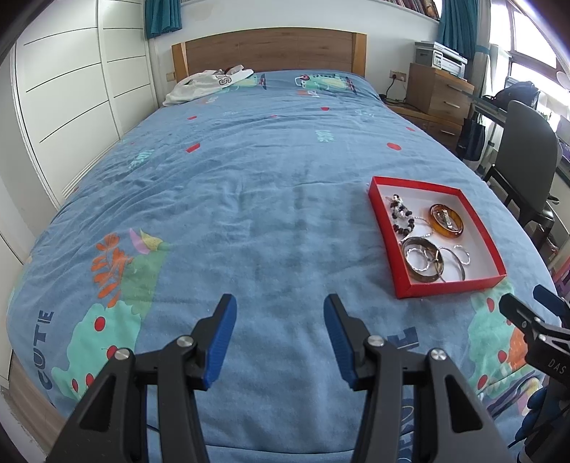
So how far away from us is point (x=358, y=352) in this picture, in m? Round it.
0.07 meters

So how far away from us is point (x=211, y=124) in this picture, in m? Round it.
0.64 meters

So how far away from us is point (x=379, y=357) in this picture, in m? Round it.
0.06 meters

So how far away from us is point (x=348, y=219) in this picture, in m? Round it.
0.32 meters

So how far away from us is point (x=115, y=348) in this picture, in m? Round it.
0.19 meters

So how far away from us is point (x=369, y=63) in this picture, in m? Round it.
1.37 meters

